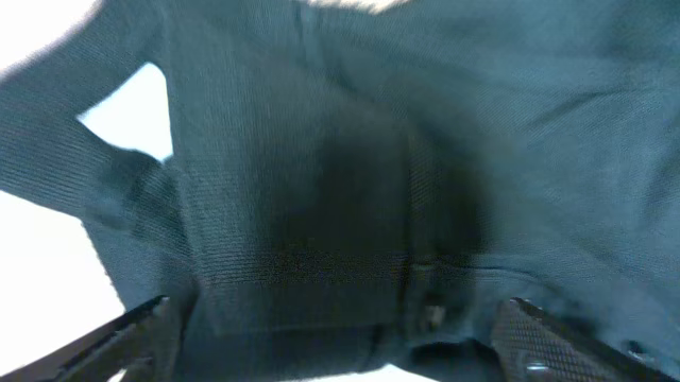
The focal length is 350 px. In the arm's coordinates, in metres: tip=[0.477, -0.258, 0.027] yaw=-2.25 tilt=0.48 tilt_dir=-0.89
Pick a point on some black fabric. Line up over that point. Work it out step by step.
Black fabric: at (262, 228)
Going straight down, the gripper lands at: (331, 299)
Offset right in the image: about -0.021 m
Offset up in the image: about 0.023 m
Image right, in the arm's axes = (cos(yaw), sin(yaw)) = (cos(-2.25), sin(-2.25)) = (-0.628, -0.778)
Image up, in the arm's axes = (-sin(yaw), cos(yaw)) = (0.778, -0.628)
Move = offset right * image right + offset up * image up = -0.021 * (-0.628, -0.778) + 0.023 * (0.778, -0.628) = (0.031, 0.002) m
New position = tip + move = (0.477, -0.258) + (0.031, 0.002) = (0.508, -0.256) m
Distance to move = sqrt(0.031^2 + 0.002^2) = 0.031 m
Lined up already (within 0.02 m)? 0.031 >= 0.02, so no
